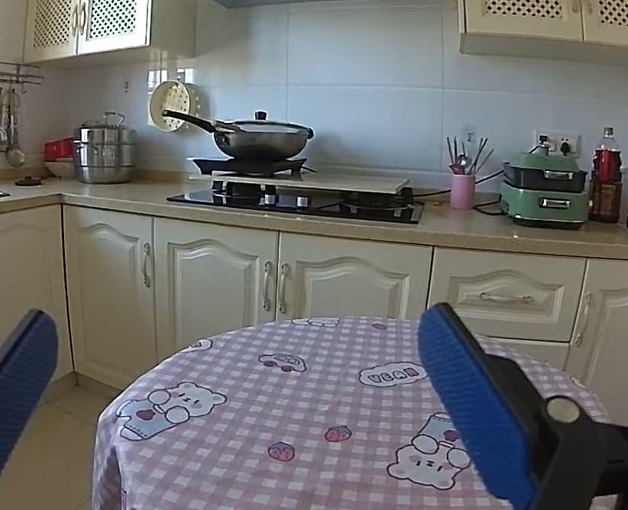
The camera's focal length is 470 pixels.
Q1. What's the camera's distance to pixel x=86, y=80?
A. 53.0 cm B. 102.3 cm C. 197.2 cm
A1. C

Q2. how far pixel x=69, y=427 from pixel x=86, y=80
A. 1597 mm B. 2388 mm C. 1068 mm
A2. A

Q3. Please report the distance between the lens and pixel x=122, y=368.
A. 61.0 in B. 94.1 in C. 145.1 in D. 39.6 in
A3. A

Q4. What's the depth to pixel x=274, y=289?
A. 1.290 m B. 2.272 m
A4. A

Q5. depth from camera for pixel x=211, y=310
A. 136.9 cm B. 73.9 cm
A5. A

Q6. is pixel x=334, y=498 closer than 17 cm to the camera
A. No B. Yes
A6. A

